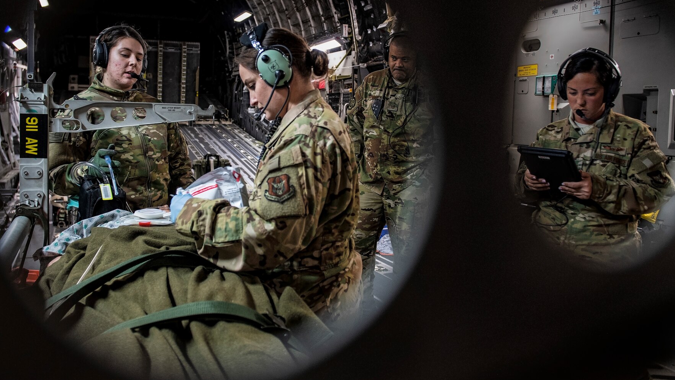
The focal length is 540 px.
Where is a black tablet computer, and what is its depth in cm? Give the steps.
Position in the image: (550, 164)
Edge pixels: (517, 150), (581, 177)
Apparent size = sqrt((581 - 517)^2 + (177 - 150)^2) = 69 px
Real size ≈ 24.1 cm
Depth = focal length * real size / apparent size = 540 * 24.1 / 69 = 188.6 cm
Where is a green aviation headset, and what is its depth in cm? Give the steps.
Position in the image: (269, 58)
Edge pixels: (251, 28), (287, 84)
Apparent size = sqrt((287 - 251)^2 + (84 - 28)^2) = 67 px
Real size ≈ 18.9 cm
Depth = focal length * real size / apparent size = 540 * 18.9 / 67 = 152.3 cm
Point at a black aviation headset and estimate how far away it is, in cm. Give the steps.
Position in the image: (608, 87)
Edge pixels: (559, 69), (621, 81)
Apparent size = sqrt((621 - 559)^2 + (81 - 69)^2) = 63 px
Real size ≈ 23.1 cm
Depth = focal length * real size / apparent size = 540 * 23.1 / 63 = 198.0 cm
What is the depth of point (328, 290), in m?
1.480
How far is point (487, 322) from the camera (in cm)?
115.6
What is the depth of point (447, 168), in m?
1.067
